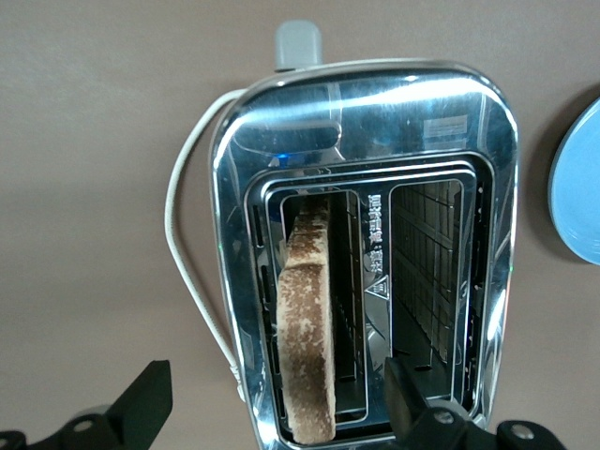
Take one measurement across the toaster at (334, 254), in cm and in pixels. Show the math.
True size ≈ 15.3 cm
Edges: (218, 255), (512, 253)
Size in pixels = sqrt((512 - 218)^2 + (255 - 253)^2) = 294 px
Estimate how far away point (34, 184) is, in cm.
32.9
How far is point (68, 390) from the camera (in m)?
0.395
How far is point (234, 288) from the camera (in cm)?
18.0
